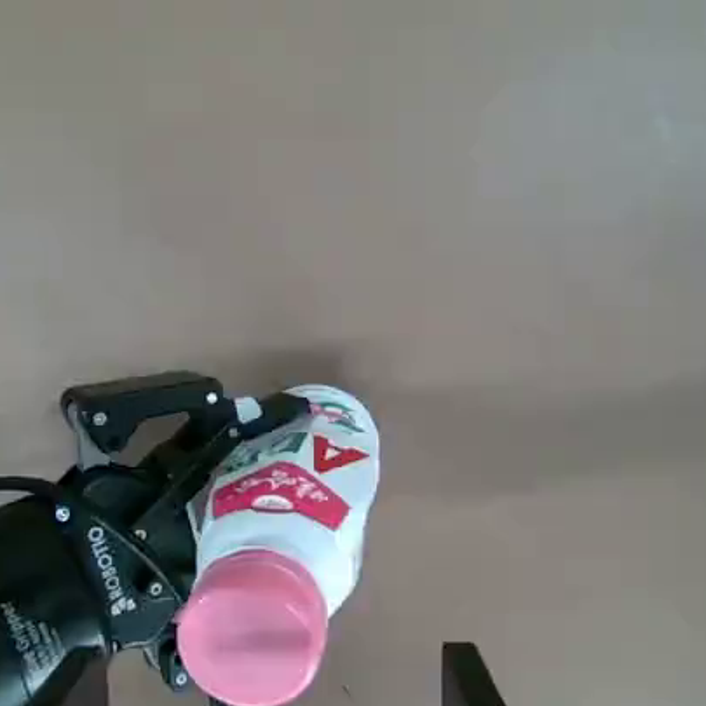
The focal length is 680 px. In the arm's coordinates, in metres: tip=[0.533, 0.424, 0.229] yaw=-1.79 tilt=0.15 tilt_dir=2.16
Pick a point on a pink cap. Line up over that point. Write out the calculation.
Pink cap: at (253, 631)
Going straight down, the gripper lands at: (295, 602)
Error right in the picture ≈ -0.011 m
Error up in the picture ≈ -0.007 m
Picture right, in the arm's axes = (cos(yaw), sin(yaw)) = (cos(-1.79), sin(-1.79)) = (-0.217, -0.976)
Picture up, in the arm's axes = (-sin(yaw), cos(yaw)) = (0.976, -0.217)
Move = error right * picture right + error up * picture up = -0.011 * (-0.217, -0.976) + (-0.007) * (0.976, -0.217) = (-0.004, 0.012) m
Goal = tip + move = (0.533, 0.424) + (-0.004, 0.012) = (0.529, 0.436) m
Distance to move = sqrt((-0.004)^2 + 0.012^2) = 0.013 m
Lined up already (within 0.02 m)? 0.013 < 0.02, so yes
